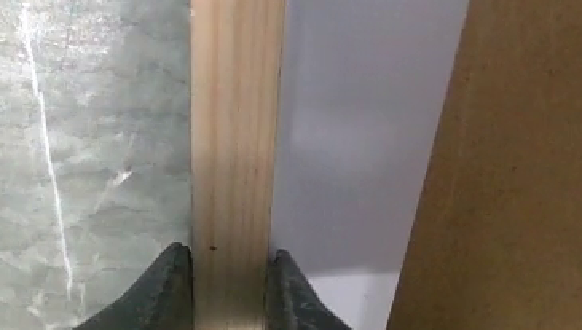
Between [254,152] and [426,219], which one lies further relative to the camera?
[426,219]

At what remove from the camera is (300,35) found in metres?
0.131

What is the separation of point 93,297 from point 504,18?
0.111m

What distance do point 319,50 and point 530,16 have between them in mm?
38

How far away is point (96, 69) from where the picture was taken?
0.133 meters

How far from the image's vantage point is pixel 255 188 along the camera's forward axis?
132 millimetres

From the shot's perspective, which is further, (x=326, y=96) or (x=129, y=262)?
(x=129, y=262)

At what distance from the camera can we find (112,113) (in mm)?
138

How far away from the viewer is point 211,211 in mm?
132

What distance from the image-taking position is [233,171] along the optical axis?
129 millimetres

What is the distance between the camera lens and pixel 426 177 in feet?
0.493

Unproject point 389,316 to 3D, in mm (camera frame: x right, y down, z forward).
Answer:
(24, 37, 167)

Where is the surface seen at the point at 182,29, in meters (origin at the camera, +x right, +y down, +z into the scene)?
(-0.021, -0.026, 0.130)

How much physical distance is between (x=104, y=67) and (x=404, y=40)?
0.058 metres

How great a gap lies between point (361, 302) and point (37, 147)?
8.2 cm

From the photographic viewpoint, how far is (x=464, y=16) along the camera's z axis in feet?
0.439

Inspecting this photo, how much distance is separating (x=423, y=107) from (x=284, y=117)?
2.8cm

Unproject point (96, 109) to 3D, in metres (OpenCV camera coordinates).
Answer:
(-0.039, -0.011, 0.138)

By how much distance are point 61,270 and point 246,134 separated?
0.064 metres

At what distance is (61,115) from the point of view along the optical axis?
13.8 centimetres
